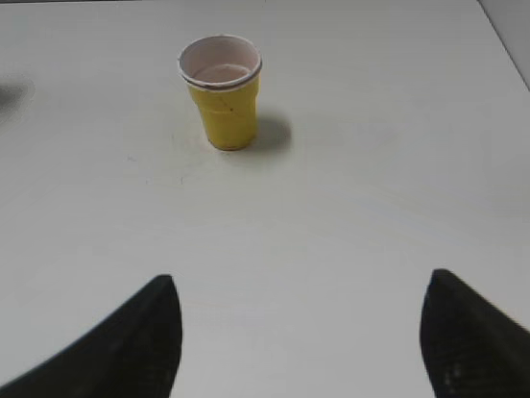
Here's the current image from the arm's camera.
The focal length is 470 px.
Give me the side offset to the paper cup at [224, 91], measured from the fingertips.
Left 59 millimetres.
Ignoring left-right and up-down, how far ahead of the fingers along the gripper's pointing direction is the paper cup at [224, 91]?
~289 millimetres.
Tool frame: the paper cup at [224, 91]'s up/down offset from the tool axis?
Up 5 millimetres.
